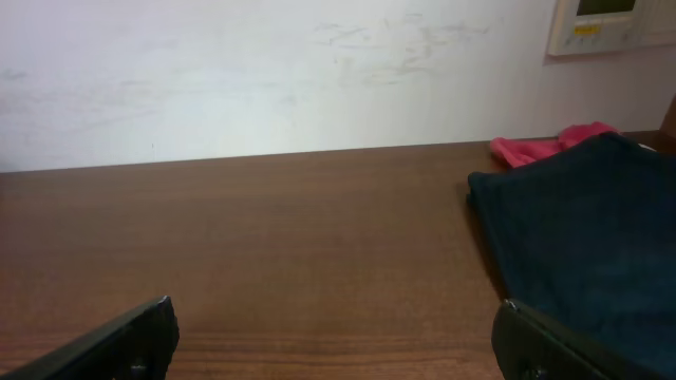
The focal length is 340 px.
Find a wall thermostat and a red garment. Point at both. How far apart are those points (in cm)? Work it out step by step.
Wall thermostat: pixel (599, 25), depth ≈ 52.4 cm
Red garment: pixel (520, 152), depth ≈ 52.8 cm
Offset across the image ≈ 23.0 cm
Depth offset = 52.8 − 52.4 = 0.4 cm
Straight-line distance = √(offset across the image² + depth offset²) = √(23.0² + 0.4²) = 23.0 cm
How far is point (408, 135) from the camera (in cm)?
62.0
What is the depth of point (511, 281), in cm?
30.6
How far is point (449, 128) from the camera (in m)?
0.613
